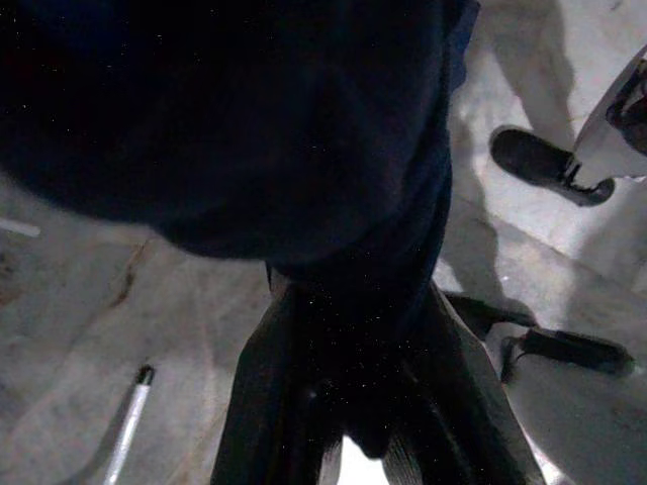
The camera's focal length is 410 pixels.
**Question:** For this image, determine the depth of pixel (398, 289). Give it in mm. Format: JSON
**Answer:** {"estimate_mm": 65}

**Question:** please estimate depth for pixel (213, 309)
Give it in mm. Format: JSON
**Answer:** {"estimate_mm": 767}

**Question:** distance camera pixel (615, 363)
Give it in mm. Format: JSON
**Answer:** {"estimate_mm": 316}

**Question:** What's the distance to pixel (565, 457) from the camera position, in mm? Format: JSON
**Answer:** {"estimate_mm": 275}

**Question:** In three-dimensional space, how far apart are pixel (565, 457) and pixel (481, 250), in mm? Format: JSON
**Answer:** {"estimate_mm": 452}

